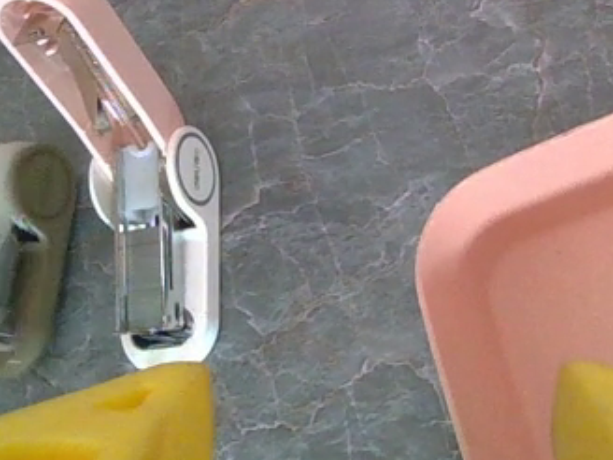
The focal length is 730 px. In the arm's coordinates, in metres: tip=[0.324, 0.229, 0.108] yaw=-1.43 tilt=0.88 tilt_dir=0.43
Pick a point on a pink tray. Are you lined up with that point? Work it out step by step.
Pink tray: at (612, 242)
Going straight down, the gripper lands at: (472, 402)
Error right in the picture: about 0.029 m
Error up in the picture: about 0.037 m
Picture right, in the arm's axes = (cos(yaw), sin(yaw)) = (cos(-1.43), sin(-1.43)) = (0.140, -0.990)
Picture up, in the arm's axes = (-sin(yaw), cos(yaw)) = (0.990, 0.140)
Move = error right * picture right + error up * picture up = 0.029 * (0.140, -0.990) + 0.037 * (0.990, 0.140) = (0.041, -0.024) m
Goal = tip + move = (0.324, 0.229) + (0.041, -0.024) = (0.365, 0.205) m
Distance to move = sqrt(0.041^2 + (-0.024)^2) = 0.048 m
Lined up (within 0.02 m)? 0.048 >= 0.02, so no
